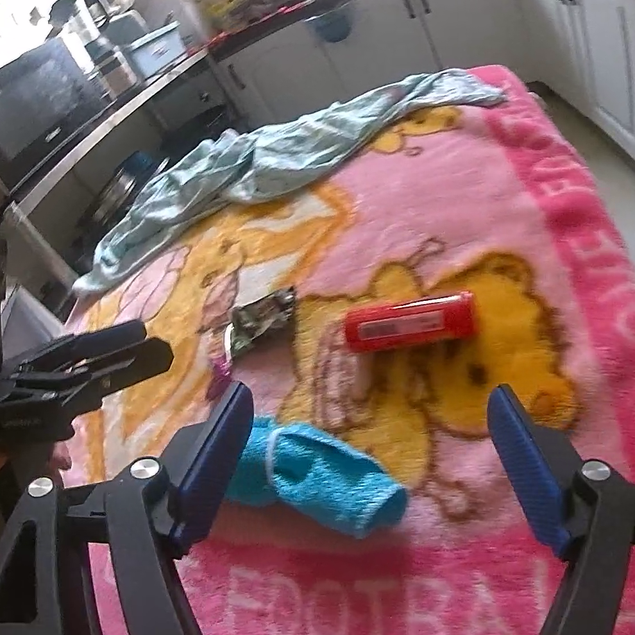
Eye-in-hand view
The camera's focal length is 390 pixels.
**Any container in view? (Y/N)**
Y

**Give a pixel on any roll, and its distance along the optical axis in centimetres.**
(319, 478), 18.7 cm

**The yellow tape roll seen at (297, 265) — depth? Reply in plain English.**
I'd need a view that shows the yellow tape roll, and this one doesn't.

